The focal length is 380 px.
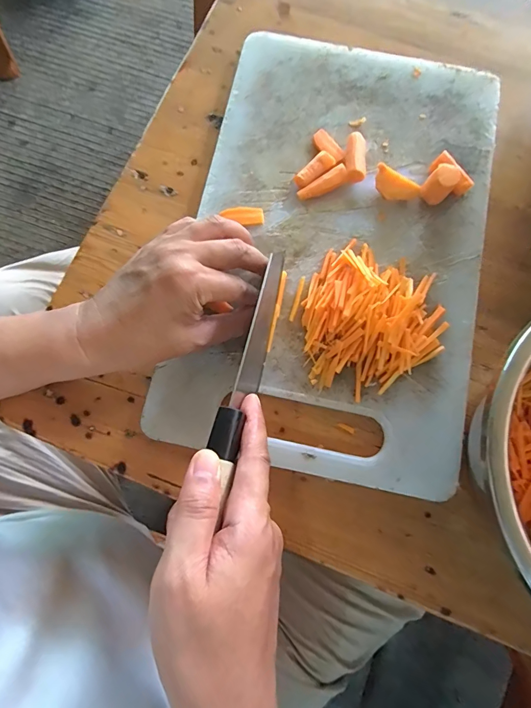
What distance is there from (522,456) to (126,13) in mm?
1534

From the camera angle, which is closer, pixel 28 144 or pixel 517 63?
pixel 517 63

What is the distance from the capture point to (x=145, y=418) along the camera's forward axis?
302 millimetres

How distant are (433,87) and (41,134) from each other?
3.741 ft

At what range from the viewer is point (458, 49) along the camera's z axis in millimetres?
395

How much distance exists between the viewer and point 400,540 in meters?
0.297

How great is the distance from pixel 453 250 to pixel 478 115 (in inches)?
5.63

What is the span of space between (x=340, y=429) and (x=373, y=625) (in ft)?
0.852

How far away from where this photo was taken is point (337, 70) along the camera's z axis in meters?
0.372

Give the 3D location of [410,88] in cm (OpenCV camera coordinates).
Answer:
(13.9, -25.6, 37.0)

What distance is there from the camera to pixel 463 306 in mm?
325

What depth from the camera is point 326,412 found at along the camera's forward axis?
31.4 cm

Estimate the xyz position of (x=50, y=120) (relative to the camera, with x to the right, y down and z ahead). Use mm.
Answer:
(-610, -662, 1093)

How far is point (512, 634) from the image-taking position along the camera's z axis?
11.32 inches

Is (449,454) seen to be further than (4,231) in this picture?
No

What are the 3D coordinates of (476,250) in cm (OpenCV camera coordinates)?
(18.4, -9.0, 33.5)

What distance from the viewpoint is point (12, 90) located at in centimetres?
112.2

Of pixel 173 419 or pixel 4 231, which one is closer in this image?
pixel 173 419

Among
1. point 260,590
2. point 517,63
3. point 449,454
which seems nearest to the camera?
point 260,590

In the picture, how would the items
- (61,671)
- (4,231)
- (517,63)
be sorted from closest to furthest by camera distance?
(61,671) → (517,63) → (4,231)

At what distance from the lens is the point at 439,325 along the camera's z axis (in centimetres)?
31.6

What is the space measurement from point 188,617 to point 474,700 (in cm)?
95.1

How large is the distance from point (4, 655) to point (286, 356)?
261 mm
